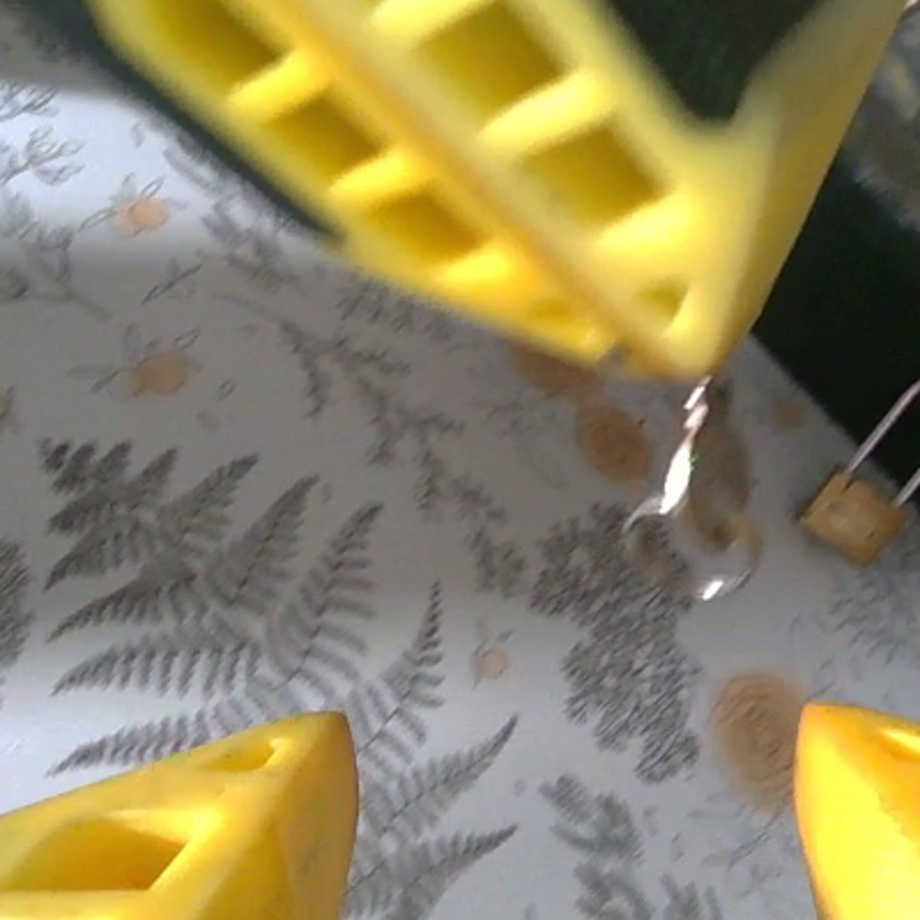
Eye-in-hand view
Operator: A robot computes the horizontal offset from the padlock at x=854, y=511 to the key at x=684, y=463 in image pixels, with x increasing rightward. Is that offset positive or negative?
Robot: Negative.
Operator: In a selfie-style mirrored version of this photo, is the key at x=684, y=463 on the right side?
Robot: No.
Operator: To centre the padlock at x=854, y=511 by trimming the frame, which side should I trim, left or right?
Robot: Left.
